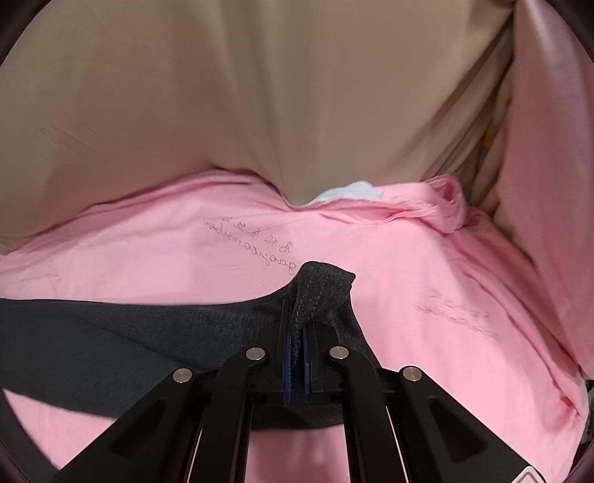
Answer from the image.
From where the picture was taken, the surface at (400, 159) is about 9.0 in away.
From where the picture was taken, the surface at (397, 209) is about 9.1 in away.
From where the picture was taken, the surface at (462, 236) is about 9.0 in away.
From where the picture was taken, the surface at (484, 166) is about 8.2 in away.
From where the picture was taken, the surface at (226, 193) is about 10.7 in away.
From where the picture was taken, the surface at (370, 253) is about 8.2 in away.
